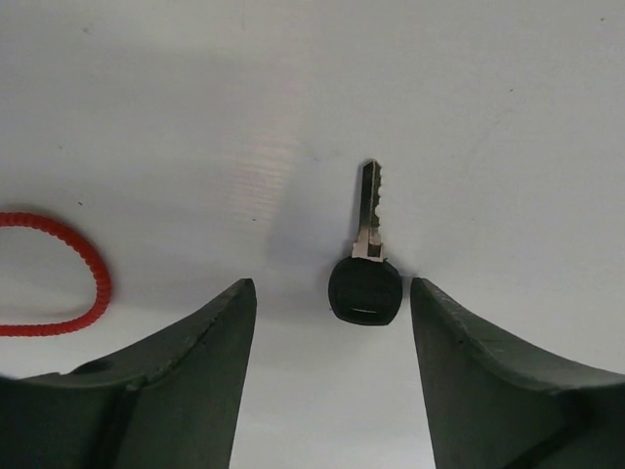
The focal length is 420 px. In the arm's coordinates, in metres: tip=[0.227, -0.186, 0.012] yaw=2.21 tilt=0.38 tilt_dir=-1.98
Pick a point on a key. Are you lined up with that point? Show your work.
Key: pixel (363, 282)
Going straight down, the gripper lands at: (333, 284)
Offset right in the picture ≈ 0.011 m
Offset up in the picture ≈ 0.002 m
Picture right, in the arm's axes = (cos(yaw), sin(yaw)) = (cos(2.21), sin(2.21)) = (-0.597, 0.803)
Picture up, in the arm's axes = (-sin(yaw), cos(yaw)) = (-0.803, -0.597)
Move = offset right × picture right + offset up × picture up = 0.011 × (-0.597, 0.803) + 0.002 × (-0.803, -0.597) = (-0.008, 0.008) m
Target = tip + move = (0.227, -0.186) + (-0.008, 0.008) = (0.219, -0.178) m
Length of the move = √((-0.008)² + 0.008²) = 0.011 m
Lined up (within 0.02 m)? 0.011 < 0.02, so yes
